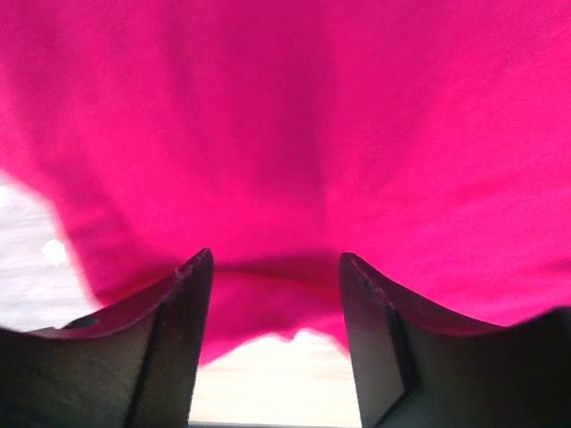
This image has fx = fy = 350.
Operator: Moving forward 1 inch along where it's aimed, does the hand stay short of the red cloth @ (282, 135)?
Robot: yes
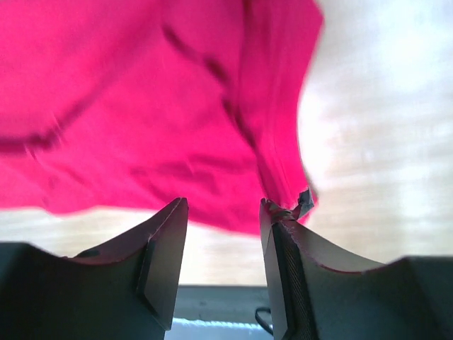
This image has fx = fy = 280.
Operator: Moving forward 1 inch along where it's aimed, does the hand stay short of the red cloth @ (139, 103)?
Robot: yes
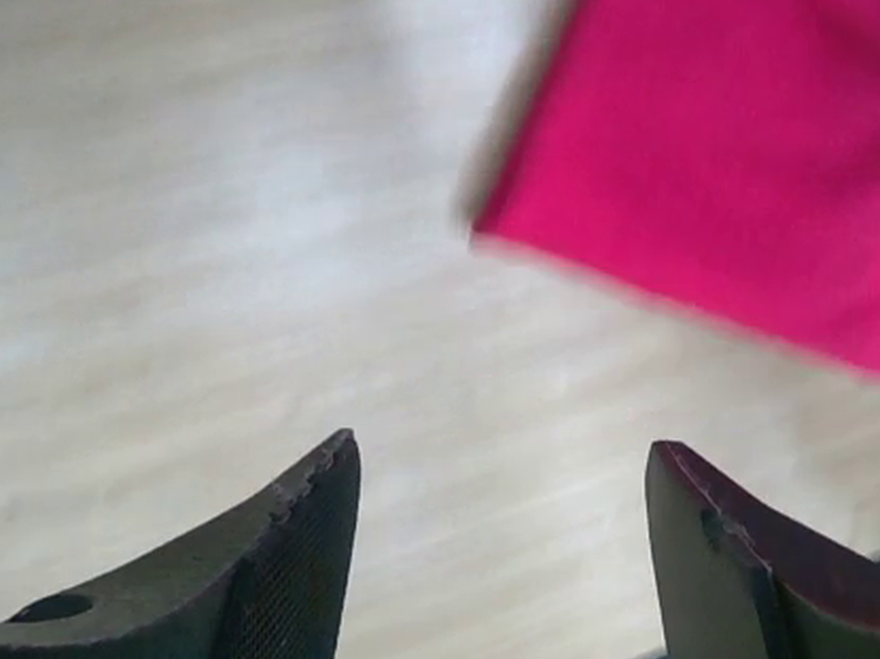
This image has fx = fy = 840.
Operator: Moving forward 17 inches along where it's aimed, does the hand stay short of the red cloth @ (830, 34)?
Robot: no
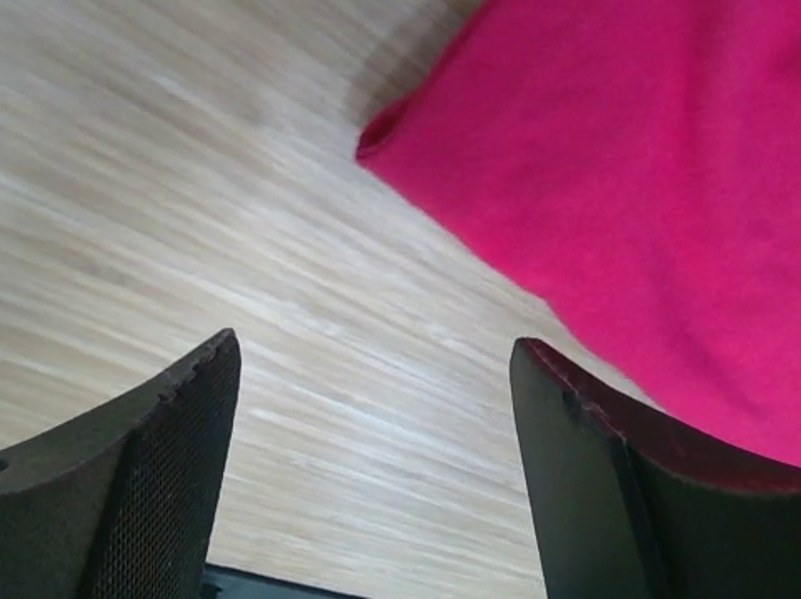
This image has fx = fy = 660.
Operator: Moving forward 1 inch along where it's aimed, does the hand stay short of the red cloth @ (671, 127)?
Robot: yes
